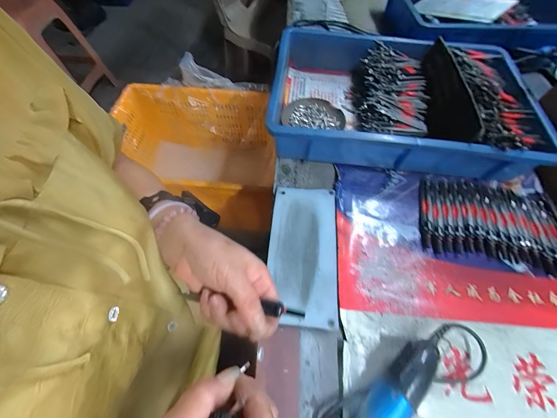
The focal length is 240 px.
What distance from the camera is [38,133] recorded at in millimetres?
173

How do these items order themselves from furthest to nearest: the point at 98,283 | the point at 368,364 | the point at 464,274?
the point at 464,274 > the point at 368,364 > the point at 98,283

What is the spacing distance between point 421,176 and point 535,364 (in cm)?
28.1

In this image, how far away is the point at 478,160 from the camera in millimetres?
367

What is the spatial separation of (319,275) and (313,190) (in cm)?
13.5

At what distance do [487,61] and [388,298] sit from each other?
51.8 cm

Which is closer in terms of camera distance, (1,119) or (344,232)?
(1,119)

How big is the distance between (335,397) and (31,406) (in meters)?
0.26

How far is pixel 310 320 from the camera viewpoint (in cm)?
29.4

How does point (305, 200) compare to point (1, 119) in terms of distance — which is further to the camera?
point (305, 200)

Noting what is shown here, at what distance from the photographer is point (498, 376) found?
0.28 metres

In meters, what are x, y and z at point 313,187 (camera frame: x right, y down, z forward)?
(0.058, -0.035, 0.395)

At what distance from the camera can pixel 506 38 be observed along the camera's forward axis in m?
0.58

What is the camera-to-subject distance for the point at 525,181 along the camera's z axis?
42.0 centimetres

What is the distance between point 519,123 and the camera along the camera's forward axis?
15.55 inches

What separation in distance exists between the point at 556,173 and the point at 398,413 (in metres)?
0.46

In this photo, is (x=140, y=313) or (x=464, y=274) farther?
(x=464, y=274)

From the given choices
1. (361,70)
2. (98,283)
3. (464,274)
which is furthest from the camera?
(361,70)

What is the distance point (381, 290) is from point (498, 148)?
0.880ft

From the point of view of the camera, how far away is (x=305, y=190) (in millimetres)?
388

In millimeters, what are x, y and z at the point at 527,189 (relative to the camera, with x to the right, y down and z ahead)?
(426, -33, 416)

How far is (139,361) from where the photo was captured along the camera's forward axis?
239 millimetres

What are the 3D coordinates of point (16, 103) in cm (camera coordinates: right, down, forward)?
(-17.8, -7.2, 16.5)
